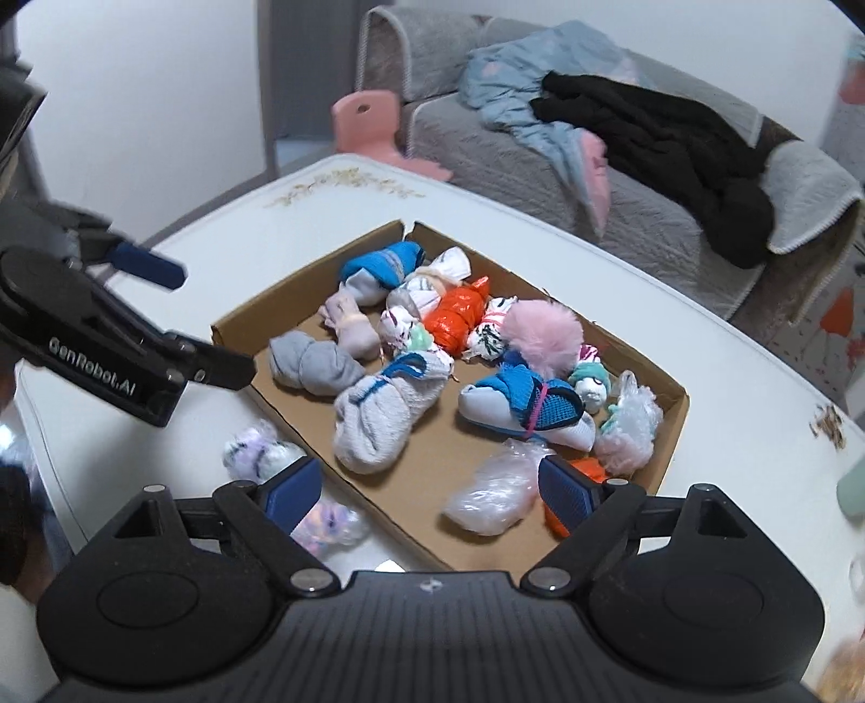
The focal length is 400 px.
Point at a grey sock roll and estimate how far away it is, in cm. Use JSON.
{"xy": [301, 362], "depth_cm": 27.5}
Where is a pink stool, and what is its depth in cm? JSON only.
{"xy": [367, 115], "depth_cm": 98.1}
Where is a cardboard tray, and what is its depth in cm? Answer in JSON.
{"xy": [443, 455], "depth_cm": 27.4}
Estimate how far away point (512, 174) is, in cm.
104.0
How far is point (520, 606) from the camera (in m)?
0.047
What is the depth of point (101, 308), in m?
0.110
